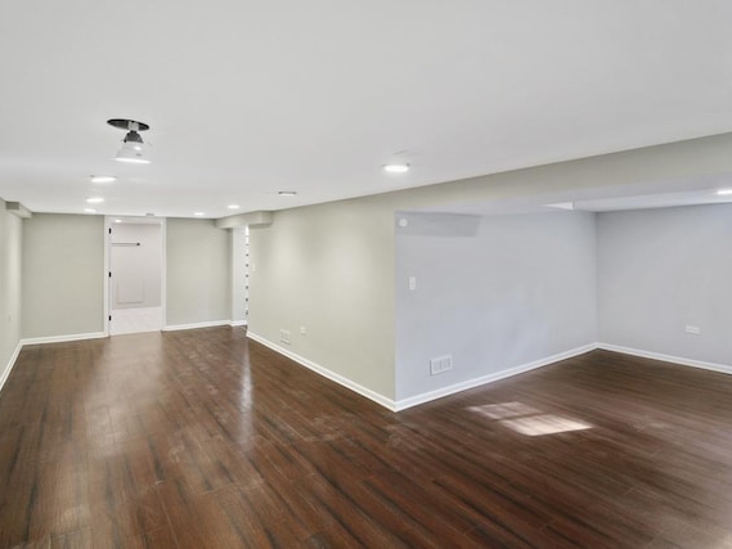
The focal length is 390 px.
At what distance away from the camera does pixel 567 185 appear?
2.86 metres

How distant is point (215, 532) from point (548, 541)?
1947 millimetres

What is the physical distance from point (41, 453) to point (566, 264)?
6.68 metres

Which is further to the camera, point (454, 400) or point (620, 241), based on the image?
point (620, 241)

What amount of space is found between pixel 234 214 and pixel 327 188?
12.5ft

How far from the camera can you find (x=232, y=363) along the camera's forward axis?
5791 mm

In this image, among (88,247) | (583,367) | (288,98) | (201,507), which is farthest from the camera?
(88,247)

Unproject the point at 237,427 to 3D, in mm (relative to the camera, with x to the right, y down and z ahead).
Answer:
(-1227, 1455, 3681)

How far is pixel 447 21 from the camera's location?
109cm

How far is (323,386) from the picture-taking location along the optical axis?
483 centimetres

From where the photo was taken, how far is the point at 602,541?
2.30 meters

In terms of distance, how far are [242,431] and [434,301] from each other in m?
2.39

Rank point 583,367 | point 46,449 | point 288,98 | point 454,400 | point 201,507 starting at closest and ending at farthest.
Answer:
point 288,98, point 201,507, point 46,449, point 454,400, point 583,367

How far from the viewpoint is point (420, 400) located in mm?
4321

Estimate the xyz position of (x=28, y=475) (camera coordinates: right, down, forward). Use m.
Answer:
(-2.52, 1.50, 2.83)

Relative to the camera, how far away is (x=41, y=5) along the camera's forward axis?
0.96m

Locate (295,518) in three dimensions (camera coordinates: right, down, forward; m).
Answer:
(-0.45, 1.54, 2.45)

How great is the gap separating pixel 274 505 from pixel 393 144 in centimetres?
243

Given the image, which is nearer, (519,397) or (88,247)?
(519,397)

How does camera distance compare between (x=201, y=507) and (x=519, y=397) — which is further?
(x=519, y=397)

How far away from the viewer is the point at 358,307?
4.69 m

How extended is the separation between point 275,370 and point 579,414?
369 centimetres

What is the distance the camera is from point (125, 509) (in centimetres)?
248
